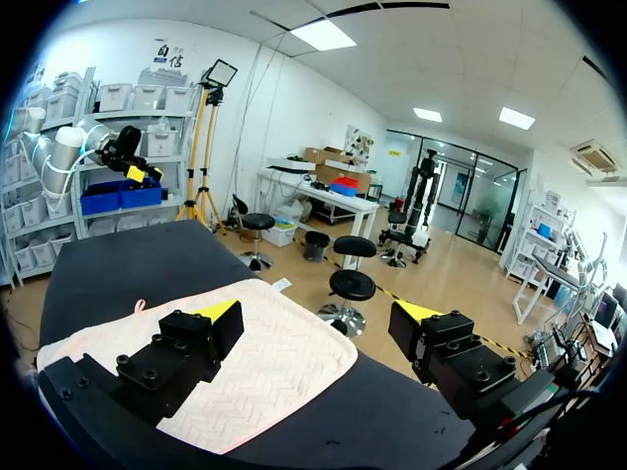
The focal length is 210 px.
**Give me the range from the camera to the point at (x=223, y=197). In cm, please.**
222.8 centimetres

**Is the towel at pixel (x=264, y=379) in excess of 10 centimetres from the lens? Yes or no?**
Yes

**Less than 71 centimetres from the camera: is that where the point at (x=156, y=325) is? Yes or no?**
Yes

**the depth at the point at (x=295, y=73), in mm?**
2189 millimetres

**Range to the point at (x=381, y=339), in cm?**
128.1 centimetres

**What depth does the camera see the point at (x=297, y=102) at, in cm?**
243.0 centimetres

